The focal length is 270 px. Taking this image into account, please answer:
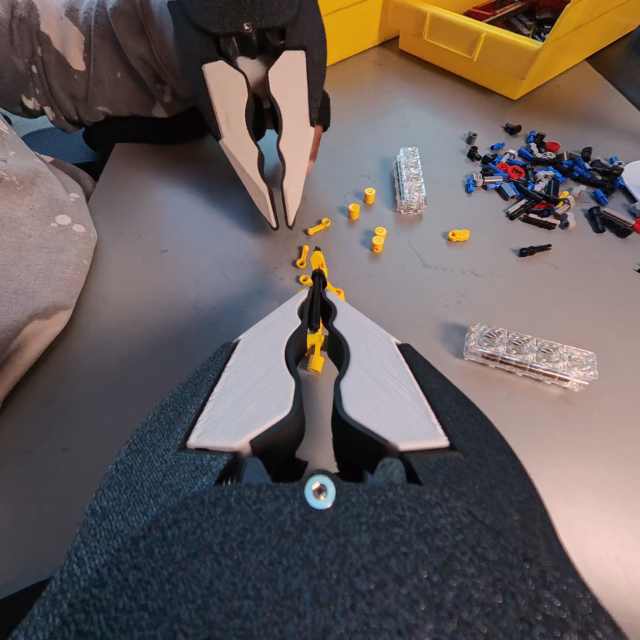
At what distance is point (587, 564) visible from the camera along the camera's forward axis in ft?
0.43

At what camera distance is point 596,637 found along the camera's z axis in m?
0.04

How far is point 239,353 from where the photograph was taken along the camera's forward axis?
92mm

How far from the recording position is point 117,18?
0.23 metres

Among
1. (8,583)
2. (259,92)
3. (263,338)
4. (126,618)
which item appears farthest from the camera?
(259,92)

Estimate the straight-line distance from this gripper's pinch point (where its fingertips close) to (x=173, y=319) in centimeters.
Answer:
12.2

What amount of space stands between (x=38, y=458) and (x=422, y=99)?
1.577 ft

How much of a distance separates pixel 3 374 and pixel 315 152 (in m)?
0.27

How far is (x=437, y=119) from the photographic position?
0.30m

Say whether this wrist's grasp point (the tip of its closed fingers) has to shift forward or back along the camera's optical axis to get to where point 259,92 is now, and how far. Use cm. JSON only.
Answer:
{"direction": "forward", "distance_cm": 4.0}

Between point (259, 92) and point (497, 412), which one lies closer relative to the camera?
point (497, 412)

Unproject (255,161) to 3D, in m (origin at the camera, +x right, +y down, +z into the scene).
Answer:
(-0.043, -0.107, 0.181)

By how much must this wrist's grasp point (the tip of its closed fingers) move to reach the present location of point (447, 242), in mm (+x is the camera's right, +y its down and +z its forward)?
(106, -50, 70)

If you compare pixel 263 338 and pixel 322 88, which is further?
pixel 322 88

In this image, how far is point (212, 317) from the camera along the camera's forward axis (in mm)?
202

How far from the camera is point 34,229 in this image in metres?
0.19

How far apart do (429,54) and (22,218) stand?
0.46m

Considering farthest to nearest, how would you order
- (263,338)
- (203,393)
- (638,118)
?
1. (638,118)
2. (263,338)
3. (203,393)

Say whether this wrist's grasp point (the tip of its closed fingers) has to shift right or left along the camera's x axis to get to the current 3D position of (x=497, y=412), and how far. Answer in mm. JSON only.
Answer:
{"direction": "right", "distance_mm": 108}

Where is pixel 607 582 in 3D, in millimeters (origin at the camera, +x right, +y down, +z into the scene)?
(136, 124, 127)

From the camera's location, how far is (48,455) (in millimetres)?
163

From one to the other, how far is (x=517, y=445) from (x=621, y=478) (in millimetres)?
52

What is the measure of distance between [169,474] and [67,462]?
0.17m

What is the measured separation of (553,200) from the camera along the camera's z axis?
225mm

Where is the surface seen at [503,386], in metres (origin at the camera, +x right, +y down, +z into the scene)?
(0.116, 0.042, 0.169)

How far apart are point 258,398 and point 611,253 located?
289 mm

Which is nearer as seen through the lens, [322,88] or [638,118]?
[322,88]
